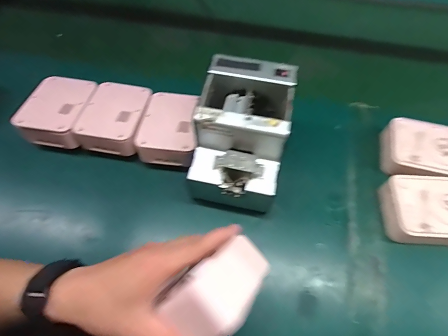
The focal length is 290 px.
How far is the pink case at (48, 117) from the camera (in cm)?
51.0
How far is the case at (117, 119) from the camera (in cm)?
50.7
